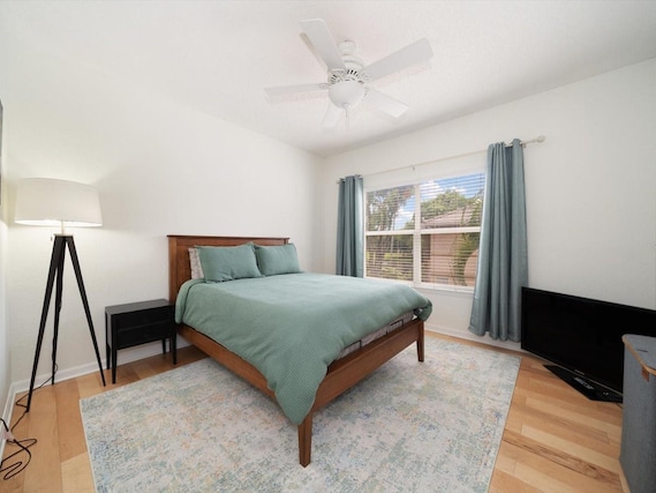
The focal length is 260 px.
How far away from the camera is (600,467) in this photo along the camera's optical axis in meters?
1.30

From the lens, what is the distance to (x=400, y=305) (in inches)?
84.0

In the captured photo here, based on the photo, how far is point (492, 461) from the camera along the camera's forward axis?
1.33 meters

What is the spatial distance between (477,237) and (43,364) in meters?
4.16

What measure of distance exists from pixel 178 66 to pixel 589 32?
3.08m

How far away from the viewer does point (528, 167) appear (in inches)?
103

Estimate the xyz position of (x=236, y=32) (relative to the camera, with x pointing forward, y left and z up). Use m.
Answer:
(1.81, 0.64, 1.49)

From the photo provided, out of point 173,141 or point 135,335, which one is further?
point 173,141

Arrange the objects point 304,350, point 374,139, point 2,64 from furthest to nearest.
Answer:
point 374,139, point 2,64, point 304,350

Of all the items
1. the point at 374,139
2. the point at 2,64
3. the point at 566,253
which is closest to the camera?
the point at 2,64

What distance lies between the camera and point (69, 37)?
6.12 feet

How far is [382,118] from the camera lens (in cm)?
304

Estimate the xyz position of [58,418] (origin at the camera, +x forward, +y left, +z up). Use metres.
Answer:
(1.62, 1.69, -1.08)

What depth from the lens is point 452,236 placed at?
10.4 feet

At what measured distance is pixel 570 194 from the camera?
94.9 inches

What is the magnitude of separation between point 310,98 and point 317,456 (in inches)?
114

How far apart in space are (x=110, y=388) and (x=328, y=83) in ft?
9.04

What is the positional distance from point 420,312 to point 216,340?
180cm

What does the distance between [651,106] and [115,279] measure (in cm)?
469

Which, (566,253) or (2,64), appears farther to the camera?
(566,253)

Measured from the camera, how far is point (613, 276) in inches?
87.3

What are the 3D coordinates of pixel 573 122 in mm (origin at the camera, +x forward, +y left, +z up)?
(2379, -2237, 1126)
